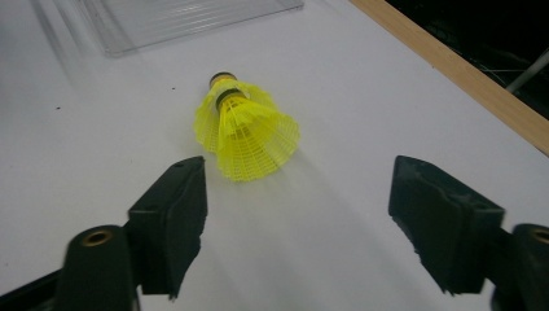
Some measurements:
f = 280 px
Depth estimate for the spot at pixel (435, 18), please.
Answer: 1.660 m
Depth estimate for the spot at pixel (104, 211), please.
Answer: 0.194 m
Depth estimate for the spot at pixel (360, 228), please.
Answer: 0.217 m
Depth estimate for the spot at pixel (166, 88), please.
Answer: 0.264 m
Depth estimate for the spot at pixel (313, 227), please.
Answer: 0.212 m
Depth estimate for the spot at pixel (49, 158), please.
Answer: 0.209 m
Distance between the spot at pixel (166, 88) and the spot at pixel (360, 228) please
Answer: 0.211 m
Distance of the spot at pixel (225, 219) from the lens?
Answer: 0.205 m
